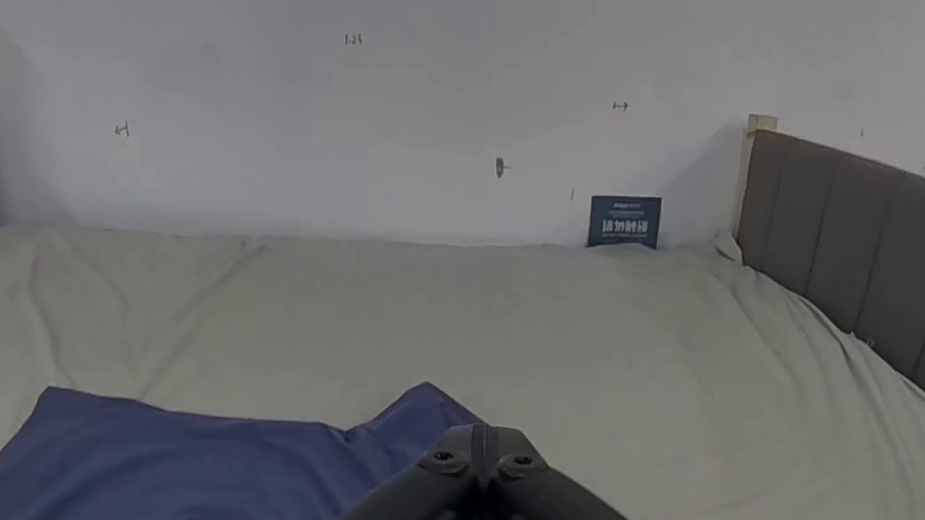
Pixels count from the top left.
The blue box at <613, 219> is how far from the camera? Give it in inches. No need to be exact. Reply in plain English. The image puts the blue box at <613, 219> at a depth of 47 inches.
